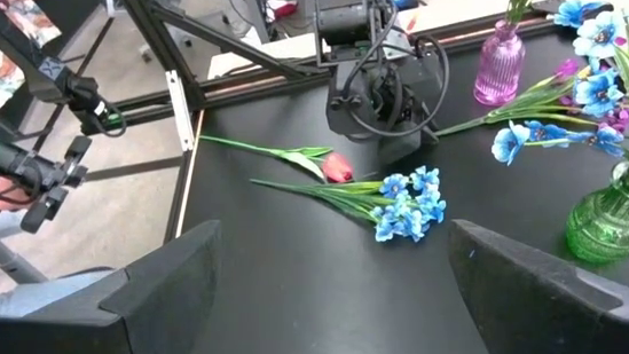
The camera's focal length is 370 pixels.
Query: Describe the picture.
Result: A robot gripper looks over a black table with flowers lying on it, two glass vases and other robot arms nearby.
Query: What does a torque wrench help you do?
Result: It helps you tighten a bolt to a set torque.
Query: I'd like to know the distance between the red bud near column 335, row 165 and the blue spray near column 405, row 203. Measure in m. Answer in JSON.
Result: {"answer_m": 0.126}
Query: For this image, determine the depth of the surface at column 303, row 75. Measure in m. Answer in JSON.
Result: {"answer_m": 0.732}
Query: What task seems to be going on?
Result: Robot arms seem to be arranging flowers into vases.
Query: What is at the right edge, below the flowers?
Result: A green glass vase
